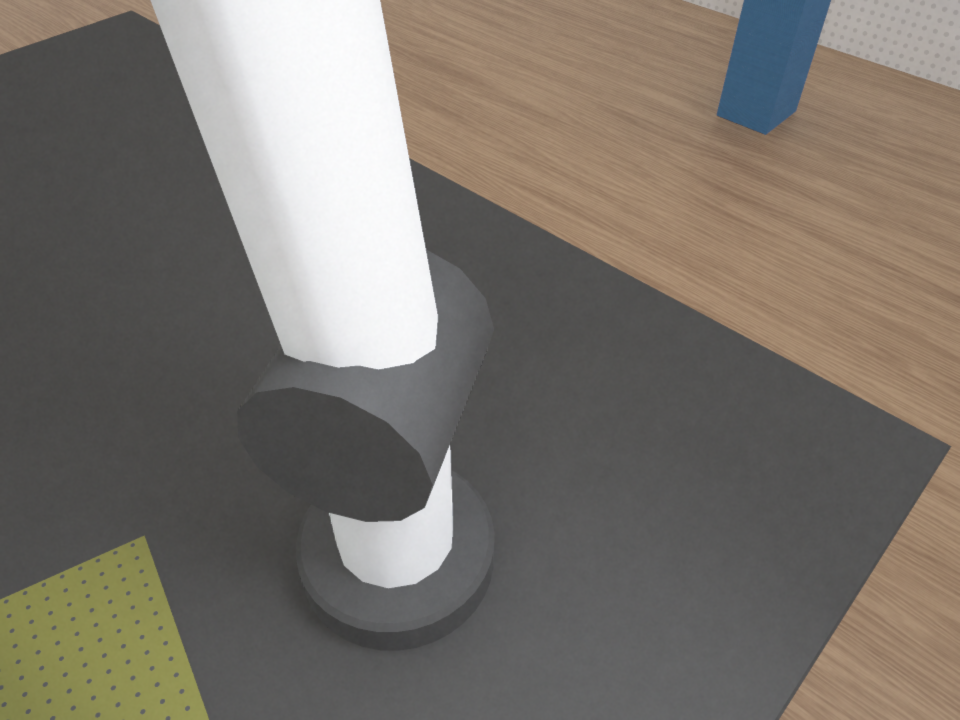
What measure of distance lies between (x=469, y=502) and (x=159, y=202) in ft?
1.76

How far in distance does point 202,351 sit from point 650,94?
236.4 centimetres

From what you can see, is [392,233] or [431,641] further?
[431,641]

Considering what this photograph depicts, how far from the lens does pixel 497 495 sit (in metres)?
0.61

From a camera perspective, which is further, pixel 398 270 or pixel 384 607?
pixel 384 607

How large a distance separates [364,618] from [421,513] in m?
0.09

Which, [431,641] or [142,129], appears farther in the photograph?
[142,129]

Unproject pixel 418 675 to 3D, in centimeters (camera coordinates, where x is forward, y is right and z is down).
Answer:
(51.0, -4.0, 20.3)

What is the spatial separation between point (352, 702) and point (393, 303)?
284mm

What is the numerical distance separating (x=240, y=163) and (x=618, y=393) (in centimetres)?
44.7

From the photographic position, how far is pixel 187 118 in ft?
3.26

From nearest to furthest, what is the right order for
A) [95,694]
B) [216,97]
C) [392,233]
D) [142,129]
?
[216,97] → [392,233] → [95,694] → [142,129]

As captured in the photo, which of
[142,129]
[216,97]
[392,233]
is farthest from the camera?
[142,129]

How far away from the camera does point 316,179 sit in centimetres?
29.9

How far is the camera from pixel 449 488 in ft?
1.61

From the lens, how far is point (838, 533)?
1.917 feet

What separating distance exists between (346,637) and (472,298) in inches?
9.70

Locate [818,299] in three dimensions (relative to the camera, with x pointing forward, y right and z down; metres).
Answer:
(1.998, 0.854, -0.153)

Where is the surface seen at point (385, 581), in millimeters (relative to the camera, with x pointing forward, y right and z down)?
(509, -61, 142)

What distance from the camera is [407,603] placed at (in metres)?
0.51

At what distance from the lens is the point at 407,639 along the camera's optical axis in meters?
0.51

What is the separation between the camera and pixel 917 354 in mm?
1865

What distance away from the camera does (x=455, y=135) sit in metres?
2.54
